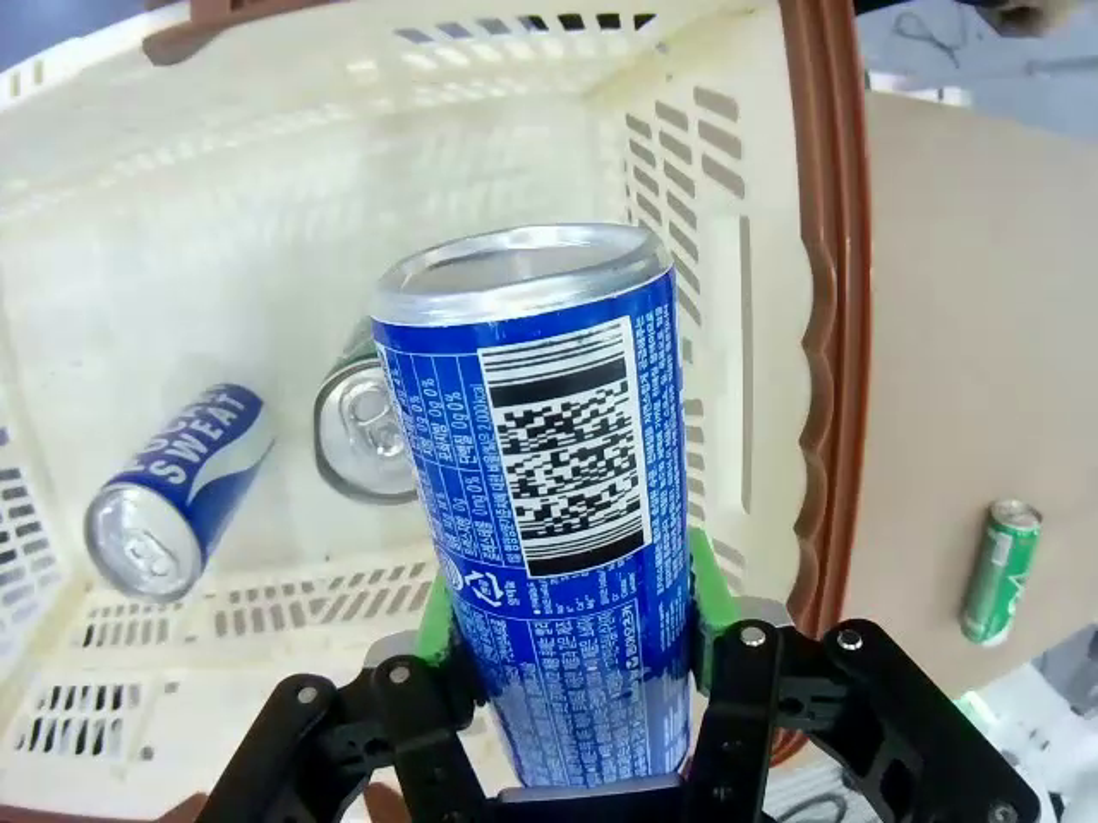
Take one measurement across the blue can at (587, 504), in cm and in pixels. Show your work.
True size ≈ 4.7 cm
Endpoints: (427, 515), (686, 498)
Size in the image = √((686 - 427)² + (515 - 498)²) = 260 px
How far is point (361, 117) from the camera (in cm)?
27.5
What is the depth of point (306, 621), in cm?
29.3
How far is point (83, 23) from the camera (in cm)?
22.0
